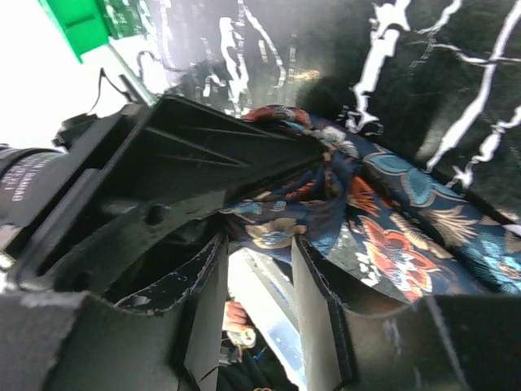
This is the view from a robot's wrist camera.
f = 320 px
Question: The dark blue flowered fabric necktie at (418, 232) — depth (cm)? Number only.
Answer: 12.1

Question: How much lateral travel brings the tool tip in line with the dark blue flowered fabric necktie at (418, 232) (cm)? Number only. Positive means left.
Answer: -6.1

